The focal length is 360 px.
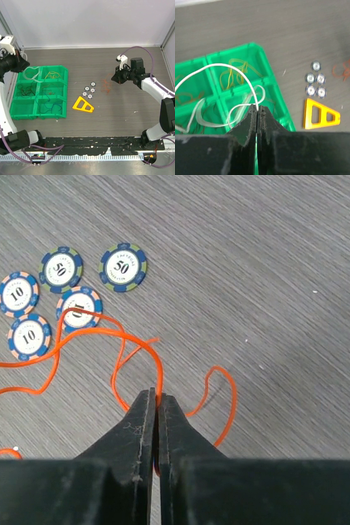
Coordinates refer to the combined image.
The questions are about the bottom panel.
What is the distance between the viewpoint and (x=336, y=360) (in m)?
0.25

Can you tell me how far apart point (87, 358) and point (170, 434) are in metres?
0.20

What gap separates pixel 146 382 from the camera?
27.3 cm

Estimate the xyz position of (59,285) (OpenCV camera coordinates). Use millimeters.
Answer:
(-97, -53, 297)

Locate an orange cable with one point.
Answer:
(56, 359)

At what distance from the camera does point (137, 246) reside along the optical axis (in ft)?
0.95

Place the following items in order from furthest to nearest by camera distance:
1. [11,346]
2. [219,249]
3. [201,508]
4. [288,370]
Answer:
[11,346] > [219,249] > [288,370] > [201,508]

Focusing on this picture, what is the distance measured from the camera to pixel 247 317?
0.26 metres

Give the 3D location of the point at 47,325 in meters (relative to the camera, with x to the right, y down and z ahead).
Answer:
(-0.106, -0.020, 0.294)

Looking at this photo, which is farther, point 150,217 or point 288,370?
point 150,217

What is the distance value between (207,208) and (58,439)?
0.22 metres

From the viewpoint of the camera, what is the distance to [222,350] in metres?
0.26

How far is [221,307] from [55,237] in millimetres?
156

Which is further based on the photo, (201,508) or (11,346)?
(11,346)

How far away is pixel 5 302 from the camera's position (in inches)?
12.00

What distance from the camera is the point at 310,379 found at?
0.817 feet

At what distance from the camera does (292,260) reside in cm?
26.2

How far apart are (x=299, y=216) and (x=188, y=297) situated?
0.322ft
